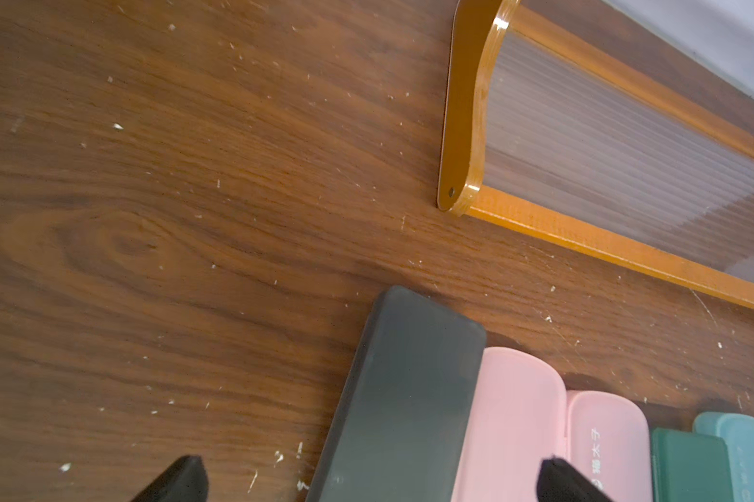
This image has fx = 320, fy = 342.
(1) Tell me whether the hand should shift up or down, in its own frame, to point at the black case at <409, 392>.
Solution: down
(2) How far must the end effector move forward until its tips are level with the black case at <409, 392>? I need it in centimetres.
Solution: 6.6 centimetres
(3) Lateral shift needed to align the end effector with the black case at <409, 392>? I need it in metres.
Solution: right 0.015 metres
